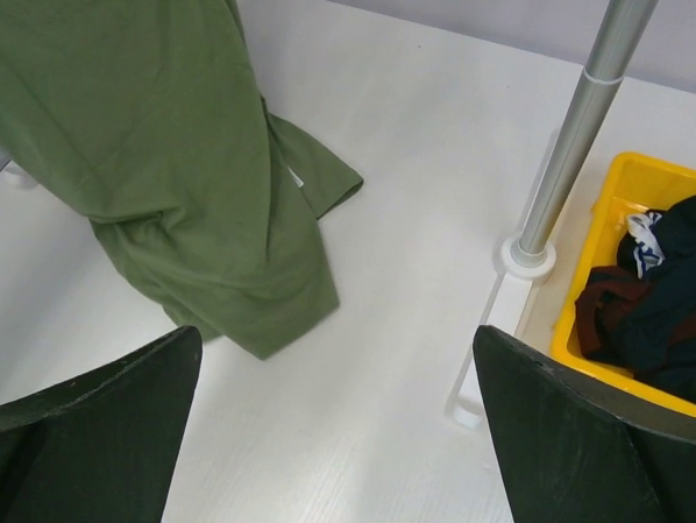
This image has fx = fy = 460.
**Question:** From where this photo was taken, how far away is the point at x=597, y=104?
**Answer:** Somewhere near 28.2 cm.

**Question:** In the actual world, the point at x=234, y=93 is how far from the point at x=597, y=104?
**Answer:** Estimated: 40.4 cm.

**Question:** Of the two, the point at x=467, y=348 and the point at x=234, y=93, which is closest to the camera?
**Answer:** The nearer one is the point at x=467, y=348.

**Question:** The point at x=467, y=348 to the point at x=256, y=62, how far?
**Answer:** Approximately 50.5 cm.

